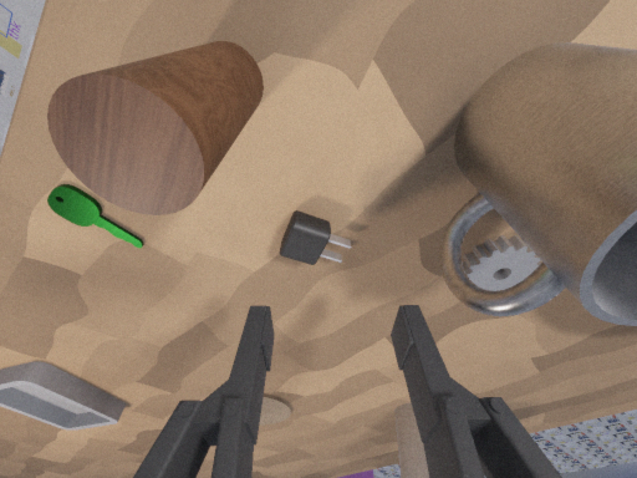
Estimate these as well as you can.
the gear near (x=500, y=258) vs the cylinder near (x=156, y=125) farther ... the gear
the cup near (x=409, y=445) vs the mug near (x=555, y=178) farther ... the cup
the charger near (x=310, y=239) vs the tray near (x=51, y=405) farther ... the tray
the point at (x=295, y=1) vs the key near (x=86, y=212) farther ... the key near (x=86, y=212)
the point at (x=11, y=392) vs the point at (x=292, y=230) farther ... the point at (x=11, y=392)
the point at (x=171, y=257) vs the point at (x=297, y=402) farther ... the point at (x=297, y=402)
